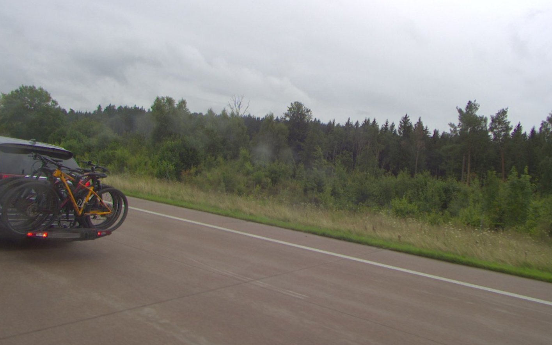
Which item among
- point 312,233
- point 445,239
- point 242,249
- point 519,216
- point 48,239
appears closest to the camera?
point 48,239

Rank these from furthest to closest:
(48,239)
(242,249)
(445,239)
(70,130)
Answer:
(70,130), (445,239), (242,249), (48,239)

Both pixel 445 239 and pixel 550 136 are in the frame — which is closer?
pixel 445 239

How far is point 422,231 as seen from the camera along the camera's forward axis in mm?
17810

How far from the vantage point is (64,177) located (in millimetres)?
5300

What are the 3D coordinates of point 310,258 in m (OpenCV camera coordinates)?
(0.76, 1.80, 8.31)

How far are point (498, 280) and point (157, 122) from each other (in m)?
64.3

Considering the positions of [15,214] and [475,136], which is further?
[475,136]

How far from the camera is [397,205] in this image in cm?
2806

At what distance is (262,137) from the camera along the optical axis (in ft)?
222

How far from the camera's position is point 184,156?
42.0 meters

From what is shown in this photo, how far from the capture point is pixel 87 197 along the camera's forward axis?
4477 millimetres

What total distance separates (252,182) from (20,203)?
33.2 meters

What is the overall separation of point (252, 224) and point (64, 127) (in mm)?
70853

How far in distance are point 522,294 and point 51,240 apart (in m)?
8.05

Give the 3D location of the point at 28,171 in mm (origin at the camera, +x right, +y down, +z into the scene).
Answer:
(-3022, -5, 4842)

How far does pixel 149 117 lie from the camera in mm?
70361

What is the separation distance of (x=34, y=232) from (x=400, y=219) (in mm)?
20517

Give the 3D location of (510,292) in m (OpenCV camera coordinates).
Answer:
(4.64, 2.27, 7.36)

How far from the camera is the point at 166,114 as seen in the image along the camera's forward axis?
6716 cm

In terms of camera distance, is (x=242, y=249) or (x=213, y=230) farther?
(x=213, y=230)

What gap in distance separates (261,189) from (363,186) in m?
9.48

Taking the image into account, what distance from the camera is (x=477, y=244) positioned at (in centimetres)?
1587
